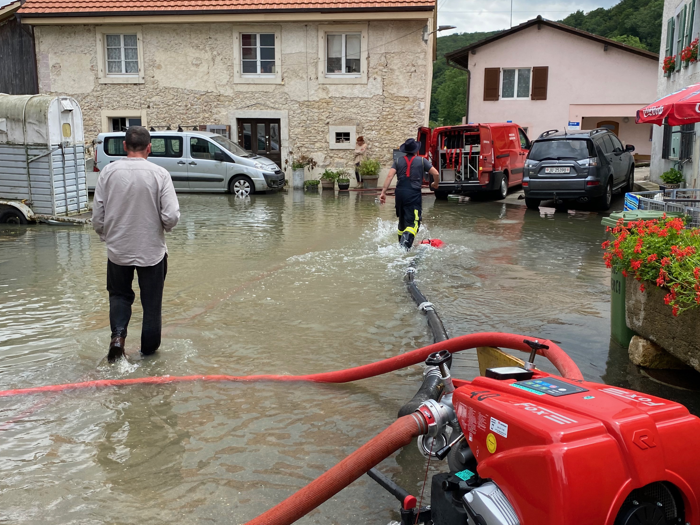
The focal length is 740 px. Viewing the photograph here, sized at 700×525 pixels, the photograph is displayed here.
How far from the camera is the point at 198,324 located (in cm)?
707

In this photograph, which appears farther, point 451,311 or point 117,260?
point 451,311

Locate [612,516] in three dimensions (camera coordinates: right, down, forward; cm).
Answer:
(79, 76, 218)

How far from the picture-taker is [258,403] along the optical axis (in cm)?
501

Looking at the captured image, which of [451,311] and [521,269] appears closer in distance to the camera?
[451,311]

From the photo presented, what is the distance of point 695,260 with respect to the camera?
15.7ft

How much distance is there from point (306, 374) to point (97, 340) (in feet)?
6.76

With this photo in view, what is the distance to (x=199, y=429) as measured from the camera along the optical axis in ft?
15.0

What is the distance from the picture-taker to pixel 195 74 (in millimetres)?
24847

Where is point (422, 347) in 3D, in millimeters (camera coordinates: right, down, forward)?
(566, 668, 5750)

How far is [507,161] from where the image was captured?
2058 centimetres

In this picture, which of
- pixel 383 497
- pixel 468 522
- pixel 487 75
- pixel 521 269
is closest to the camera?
pixel 468 522

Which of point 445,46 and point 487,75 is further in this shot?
point 445,46

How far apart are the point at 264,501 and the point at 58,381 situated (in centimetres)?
244

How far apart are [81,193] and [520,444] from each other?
14957 millimetres

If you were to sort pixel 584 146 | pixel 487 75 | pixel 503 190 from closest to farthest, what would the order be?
1. pixel 584 146
2. pixel 503 190
3. pixel 487 75

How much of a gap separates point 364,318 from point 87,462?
3645 millimetres

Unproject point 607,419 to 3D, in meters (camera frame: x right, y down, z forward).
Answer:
(0.80, 0.49, 2.28)

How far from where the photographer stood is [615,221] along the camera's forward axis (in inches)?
255

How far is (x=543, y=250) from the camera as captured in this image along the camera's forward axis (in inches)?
461

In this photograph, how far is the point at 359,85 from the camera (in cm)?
2437

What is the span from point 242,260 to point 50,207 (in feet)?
19.9

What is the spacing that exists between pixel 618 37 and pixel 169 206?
176ft
